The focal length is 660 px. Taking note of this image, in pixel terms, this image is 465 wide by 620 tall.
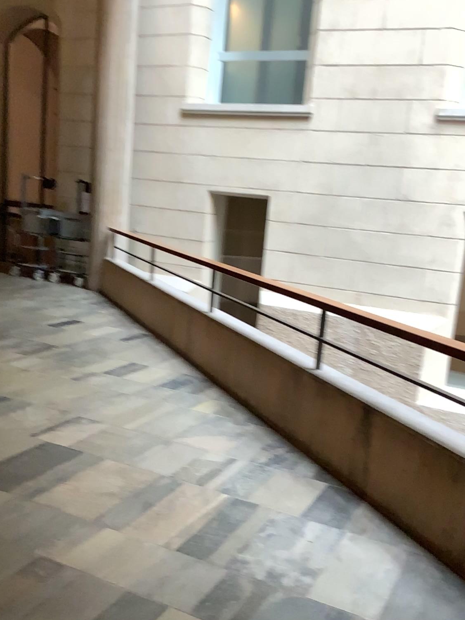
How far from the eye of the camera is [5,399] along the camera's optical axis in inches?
175

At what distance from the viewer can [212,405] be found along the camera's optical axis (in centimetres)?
475

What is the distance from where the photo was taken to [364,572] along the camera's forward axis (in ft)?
8.95

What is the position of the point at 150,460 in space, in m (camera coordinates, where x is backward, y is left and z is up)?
(-3.68, 0.46, -0.85)

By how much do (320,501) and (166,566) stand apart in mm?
1014

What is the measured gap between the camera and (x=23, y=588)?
7.94ft

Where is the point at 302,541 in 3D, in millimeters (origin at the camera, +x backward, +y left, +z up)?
(-2936, -313, -1040)

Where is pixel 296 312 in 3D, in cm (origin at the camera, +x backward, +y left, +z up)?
(-468, -45, -2)

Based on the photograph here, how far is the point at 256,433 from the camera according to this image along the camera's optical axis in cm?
425

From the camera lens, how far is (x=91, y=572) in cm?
256

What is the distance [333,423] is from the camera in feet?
12.3

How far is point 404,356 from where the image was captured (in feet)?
10.9

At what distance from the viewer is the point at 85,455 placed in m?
3.68

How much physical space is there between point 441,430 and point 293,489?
904 millimetres
